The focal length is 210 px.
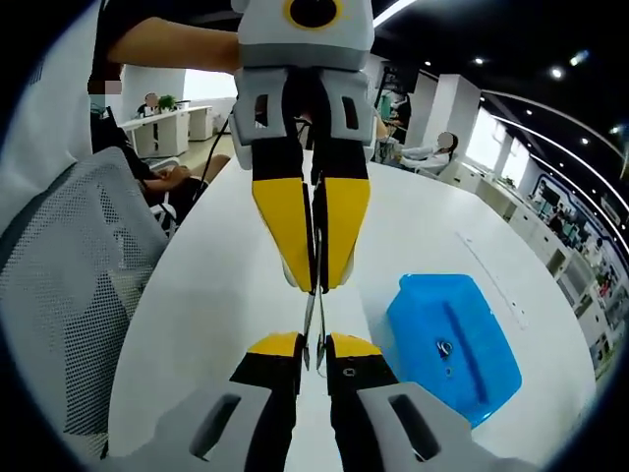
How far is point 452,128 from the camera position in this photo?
3.01 metres

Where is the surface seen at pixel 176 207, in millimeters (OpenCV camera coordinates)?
(-504, -118, 619)

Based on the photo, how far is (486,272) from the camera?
0.33 metres

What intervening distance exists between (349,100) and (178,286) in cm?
23.3

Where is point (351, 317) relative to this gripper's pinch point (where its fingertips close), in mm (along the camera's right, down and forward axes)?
(33, 19, 82)

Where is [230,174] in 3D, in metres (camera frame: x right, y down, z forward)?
(-0.199, -0.153, 0.435)

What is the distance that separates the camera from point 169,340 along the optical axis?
0.458 ft

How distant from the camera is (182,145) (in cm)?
261.8

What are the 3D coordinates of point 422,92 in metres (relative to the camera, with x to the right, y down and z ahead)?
(2.311, -3.234, 3.251)

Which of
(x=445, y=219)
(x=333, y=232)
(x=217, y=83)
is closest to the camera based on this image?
(x=333, y=232)

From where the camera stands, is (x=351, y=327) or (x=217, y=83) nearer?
(x=351, y=327)

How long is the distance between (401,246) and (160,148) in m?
3.74

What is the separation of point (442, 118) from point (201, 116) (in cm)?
467.2

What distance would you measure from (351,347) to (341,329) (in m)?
0.11

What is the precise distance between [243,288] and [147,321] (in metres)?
0.11

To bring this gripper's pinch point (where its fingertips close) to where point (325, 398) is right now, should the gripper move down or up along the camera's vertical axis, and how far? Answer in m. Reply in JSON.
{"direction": "down", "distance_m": 0.069}

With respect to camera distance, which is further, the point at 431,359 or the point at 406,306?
the point at 406,306

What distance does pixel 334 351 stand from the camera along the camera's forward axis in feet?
0.28

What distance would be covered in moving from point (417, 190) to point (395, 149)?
1.74 meters

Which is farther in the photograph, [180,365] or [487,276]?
[487,276]

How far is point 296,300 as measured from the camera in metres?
0.21

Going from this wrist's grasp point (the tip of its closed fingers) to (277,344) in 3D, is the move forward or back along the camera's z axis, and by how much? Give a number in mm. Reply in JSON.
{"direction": "back", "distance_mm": 38}

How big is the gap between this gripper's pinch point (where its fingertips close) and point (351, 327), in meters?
0.08

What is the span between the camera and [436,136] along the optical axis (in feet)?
10.84

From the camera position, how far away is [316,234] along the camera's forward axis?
9.0 cm

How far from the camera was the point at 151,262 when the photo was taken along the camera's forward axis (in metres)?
0.22

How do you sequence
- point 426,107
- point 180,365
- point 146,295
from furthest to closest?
point 426,107 > point 146,295 > point 180,365
